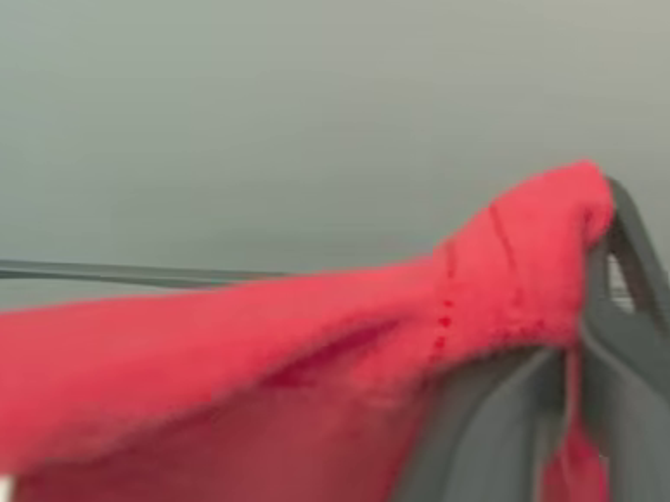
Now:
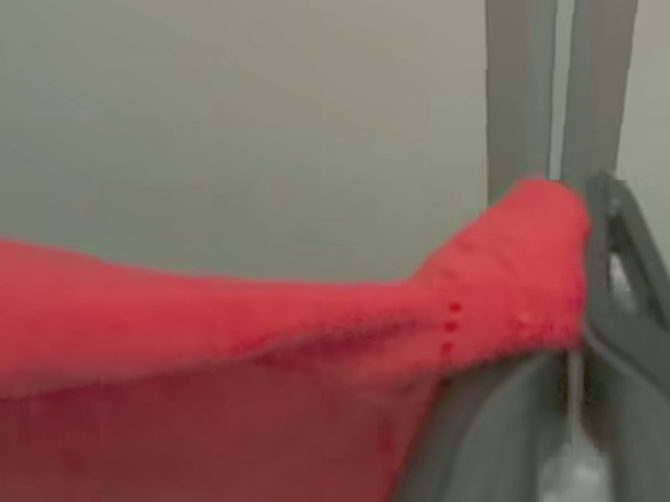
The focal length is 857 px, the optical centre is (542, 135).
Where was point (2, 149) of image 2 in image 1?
[337, 126]
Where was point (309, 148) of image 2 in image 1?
[572, 98]
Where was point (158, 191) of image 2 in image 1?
[456, 146]
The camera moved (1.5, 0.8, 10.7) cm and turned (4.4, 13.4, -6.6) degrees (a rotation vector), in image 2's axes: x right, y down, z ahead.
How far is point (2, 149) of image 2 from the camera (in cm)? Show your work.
In image 1: (337, 126)
Lens distortion: too large to triangulate
Depth by eye ≈ 53.8 cm
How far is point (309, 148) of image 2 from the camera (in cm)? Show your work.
In image 1: (572, 98)
Lens distortion: small
With the camera's turn undone = (572, 98) rotated by (-4.4, -13.4, 6.6) degrees = (370, 156)
Disparity in x = 370 - 309 = 61 px
Pixels from centre = 370 - 542 = -172 px
Depth = (focal length × move right - pixels from centre × move ahead) / disparity = (857 × 1.5 - (-172) × 10.7) / 61 = (1285.5 - (-1840.4)) / 61 = 3125.9 / 61 = 51.2 cm
